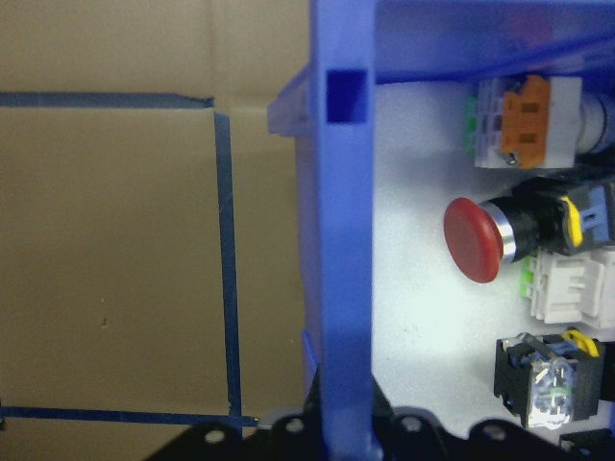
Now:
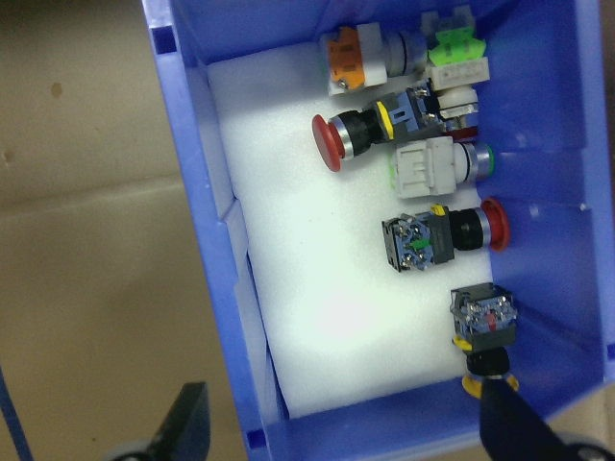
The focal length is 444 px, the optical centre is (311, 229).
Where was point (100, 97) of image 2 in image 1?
out of view
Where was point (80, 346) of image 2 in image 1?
out of view
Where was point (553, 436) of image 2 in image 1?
on the gripper
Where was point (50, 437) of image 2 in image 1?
out of view
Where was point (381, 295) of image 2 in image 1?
out of view
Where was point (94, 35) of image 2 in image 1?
out of view
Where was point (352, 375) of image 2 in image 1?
out of view
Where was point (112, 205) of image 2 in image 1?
out of view
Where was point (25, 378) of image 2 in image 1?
out of view
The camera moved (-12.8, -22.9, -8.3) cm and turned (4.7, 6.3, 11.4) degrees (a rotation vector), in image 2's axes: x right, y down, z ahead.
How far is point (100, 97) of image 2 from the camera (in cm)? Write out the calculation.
Match in image 1: out of view, so can't triangulate
Depth ≈ 30.2 cm
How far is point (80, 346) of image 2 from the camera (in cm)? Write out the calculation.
Match in image 1: out of view, so can't triangulate
Depth ≈ 32.5 cm
